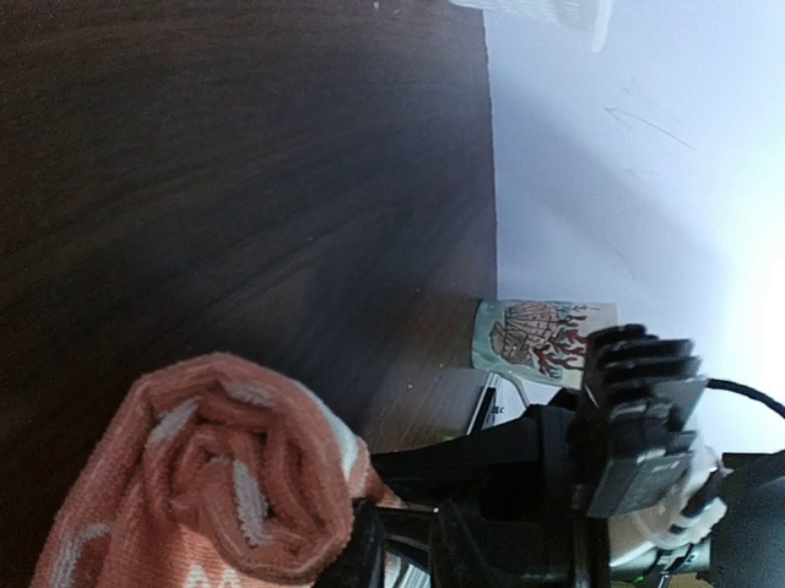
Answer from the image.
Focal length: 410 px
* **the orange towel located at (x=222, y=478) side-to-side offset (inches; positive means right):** -1.5
